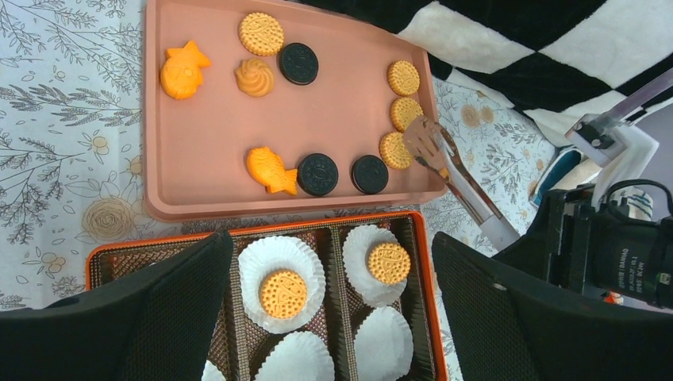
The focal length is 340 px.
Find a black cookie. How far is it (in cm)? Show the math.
Position in the image: (298, 59)
Edges: (298, 43), (298, 84)
Size in the image = 84 - 43 = 41 px
Real size ~ 4.8 cm
Distance = focal length * real size / size in the image = 340 * 4.8 / 41 = 39.8 cm
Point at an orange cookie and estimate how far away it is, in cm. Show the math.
Position in the image: (283, 294)
Edges: (266, 311), (300, 277)
Size in the image = sqrt((300 - 266)**2 + (311 - 277)**2) = 48 px
Real size ~ 4.7 cm
Distance = focal length * real size / size in the image = 340 * 4.7 / 48 = 33.3 cm
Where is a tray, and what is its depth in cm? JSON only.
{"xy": [325, 117], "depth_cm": 39.9}
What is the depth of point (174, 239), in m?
0.275
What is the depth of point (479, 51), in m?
0.416
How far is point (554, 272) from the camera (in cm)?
26.7
